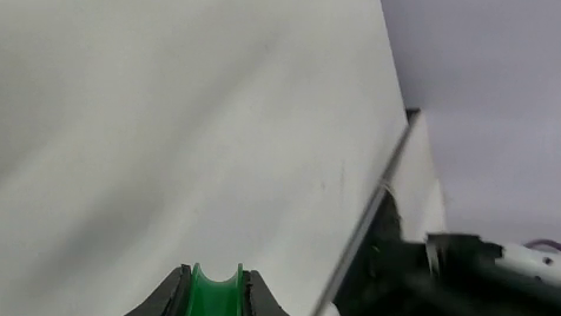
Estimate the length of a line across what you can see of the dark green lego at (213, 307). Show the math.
Actual span: about 1.3 cm
Endpoints: (186, 306), (241, 309)
Span in the image = sqrt((241 - 186)^2 + (309 - 306)^2) = 55 px
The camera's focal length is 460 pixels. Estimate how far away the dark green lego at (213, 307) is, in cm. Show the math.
Depth = focal length * actual span / span in the image = 460 * 1.3 / 55 = 10.9 cm
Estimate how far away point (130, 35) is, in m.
0.279
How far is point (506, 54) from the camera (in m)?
0.605
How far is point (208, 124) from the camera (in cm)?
33.8
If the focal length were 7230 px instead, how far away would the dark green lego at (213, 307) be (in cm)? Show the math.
Depth = focal length * actual span / span in the image = 7230 * 1.3 / 55 = 170.9 cm
